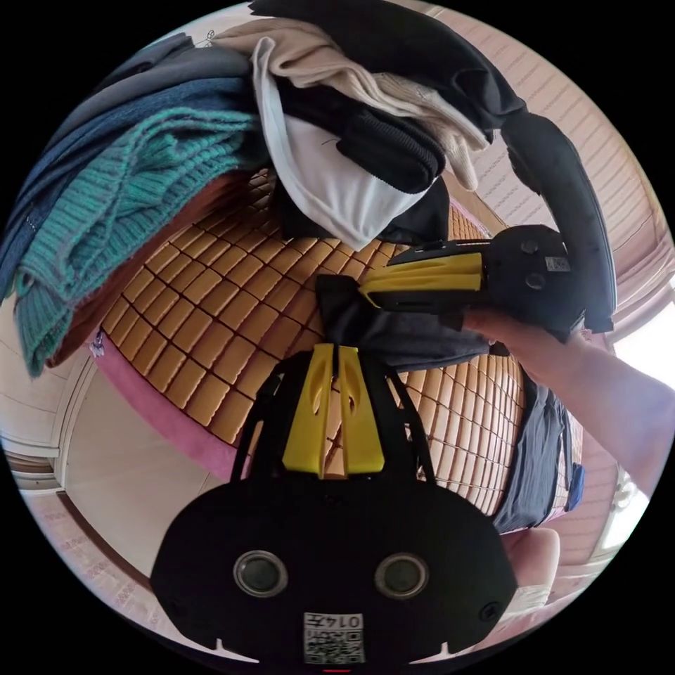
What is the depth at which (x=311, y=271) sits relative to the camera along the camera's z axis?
21.7cm

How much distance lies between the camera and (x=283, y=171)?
0.396ft

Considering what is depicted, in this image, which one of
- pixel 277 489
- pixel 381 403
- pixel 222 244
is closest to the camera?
pixel 277 489

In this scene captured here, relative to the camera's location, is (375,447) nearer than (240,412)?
Yes

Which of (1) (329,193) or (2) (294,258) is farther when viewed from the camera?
(2) (294,258)

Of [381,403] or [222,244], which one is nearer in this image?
[381,403]

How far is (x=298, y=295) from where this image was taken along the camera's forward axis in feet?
0.655

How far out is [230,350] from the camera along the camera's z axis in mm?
158

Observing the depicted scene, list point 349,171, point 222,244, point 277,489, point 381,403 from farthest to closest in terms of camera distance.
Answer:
point 222,244, point 349,171, point 381,403, point 277,489

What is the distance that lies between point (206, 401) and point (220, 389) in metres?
0.016

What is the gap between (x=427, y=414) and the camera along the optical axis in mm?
198

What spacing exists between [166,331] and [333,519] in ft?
0.645

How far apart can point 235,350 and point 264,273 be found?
89 millimetres

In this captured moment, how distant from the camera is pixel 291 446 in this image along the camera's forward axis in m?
0.065

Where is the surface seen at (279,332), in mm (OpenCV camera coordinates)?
(-56, -11, 179)

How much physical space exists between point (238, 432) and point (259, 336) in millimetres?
85

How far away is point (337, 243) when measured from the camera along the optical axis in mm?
249

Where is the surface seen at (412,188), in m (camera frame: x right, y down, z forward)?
(0.059, -0.126, 0.124)

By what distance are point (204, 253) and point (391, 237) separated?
24.1 centimetres

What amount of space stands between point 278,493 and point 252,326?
0.153 metres

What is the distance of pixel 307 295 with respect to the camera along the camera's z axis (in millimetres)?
203

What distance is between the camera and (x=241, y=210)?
0.216 meters

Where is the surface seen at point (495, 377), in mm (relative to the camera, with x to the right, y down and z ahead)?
(259, 55, 267)
